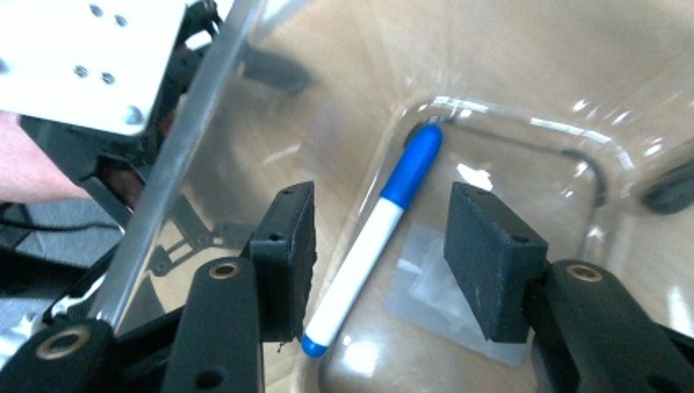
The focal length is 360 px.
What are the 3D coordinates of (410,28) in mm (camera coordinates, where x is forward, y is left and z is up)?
(224, -40, 106)

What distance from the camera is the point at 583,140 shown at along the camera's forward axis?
7.28 inches

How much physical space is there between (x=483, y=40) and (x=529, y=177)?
87 millimetres

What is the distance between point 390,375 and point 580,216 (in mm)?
127

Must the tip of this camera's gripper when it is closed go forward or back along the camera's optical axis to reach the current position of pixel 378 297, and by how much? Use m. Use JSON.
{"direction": "forward", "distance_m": 0.082}

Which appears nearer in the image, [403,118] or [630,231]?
[630,231]

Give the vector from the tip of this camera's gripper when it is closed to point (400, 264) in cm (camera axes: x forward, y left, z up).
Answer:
(8.2, -2.0, -3.1)

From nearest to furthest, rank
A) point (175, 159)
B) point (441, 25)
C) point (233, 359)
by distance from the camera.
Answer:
point (233, 359) → point (175, 159) → point (441, 25)

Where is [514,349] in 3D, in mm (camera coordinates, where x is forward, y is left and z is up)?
(174, -83, -75)

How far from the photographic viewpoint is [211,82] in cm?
9.0

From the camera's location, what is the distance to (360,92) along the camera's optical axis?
0.224 meters

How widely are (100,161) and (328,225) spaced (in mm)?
118

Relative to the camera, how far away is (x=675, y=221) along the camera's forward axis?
0.551 ft

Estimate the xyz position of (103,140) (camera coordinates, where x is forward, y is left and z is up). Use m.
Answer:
(0.153, 0.105, 0.024)

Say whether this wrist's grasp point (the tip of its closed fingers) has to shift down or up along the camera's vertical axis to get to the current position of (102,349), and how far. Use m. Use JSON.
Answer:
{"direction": "down", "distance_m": 0.017}

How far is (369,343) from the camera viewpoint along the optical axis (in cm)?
19.0

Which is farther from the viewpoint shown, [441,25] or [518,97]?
[441,25]

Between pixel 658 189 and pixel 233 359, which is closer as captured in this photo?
pixel 233 359

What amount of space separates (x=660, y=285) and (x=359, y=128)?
6.72 inches

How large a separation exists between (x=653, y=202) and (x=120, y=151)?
24.6cm

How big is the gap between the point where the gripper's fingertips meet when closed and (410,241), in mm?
90

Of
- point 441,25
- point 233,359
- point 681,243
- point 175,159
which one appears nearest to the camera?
point 233,359

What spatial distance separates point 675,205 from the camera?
16.1cm

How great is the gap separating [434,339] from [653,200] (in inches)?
4.87

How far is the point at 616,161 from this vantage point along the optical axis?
0.179 metres

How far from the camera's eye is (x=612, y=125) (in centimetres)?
18.3

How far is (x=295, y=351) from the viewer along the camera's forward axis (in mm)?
195
